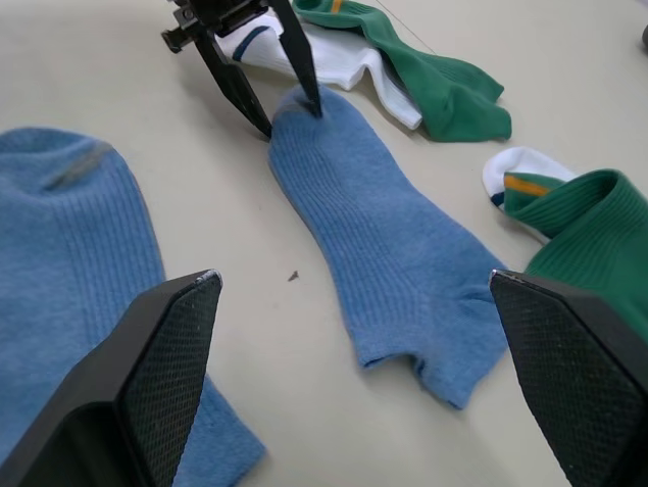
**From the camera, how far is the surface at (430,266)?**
21.3 cm

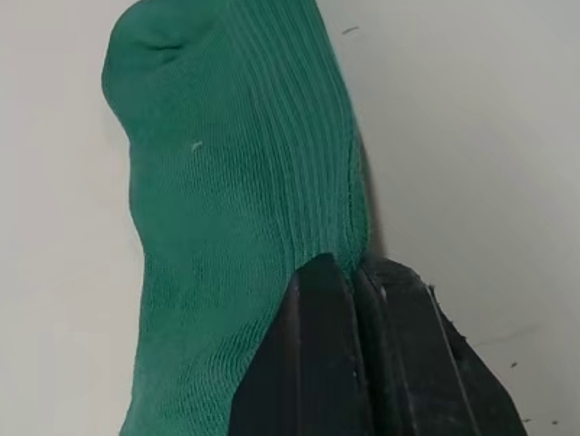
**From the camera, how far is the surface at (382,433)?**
6.3 cm

